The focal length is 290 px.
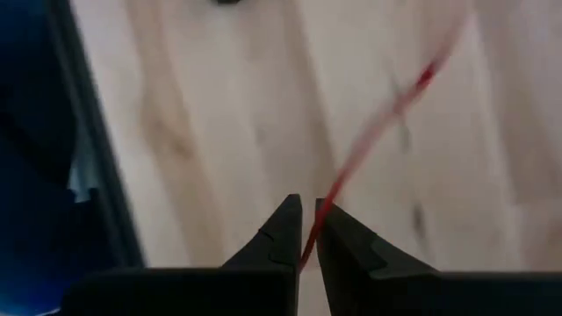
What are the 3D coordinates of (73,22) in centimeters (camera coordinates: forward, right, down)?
(18.3, -13.6, -8.9)

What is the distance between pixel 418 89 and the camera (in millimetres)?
158

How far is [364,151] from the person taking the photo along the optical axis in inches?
6.54

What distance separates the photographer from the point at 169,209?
0.187 m

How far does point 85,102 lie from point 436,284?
0.724 ft

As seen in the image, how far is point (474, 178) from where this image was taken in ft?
0.523

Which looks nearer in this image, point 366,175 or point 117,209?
point 366,175

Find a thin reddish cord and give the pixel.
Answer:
(385, 114)

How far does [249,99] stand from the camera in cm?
17.1

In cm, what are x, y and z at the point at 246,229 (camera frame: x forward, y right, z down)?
(18.1, -2.3, 4.5)

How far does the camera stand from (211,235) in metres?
0.185

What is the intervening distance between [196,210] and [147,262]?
56 mm

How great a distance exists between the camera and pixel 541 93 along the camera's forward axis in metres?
0.150

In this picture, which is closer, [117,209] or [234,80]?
[234,80]

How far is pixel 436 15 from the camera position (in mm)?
152

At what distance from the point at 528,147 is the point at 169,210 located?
0.215 m

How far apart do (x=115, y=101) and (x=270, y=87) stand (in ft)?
0.339
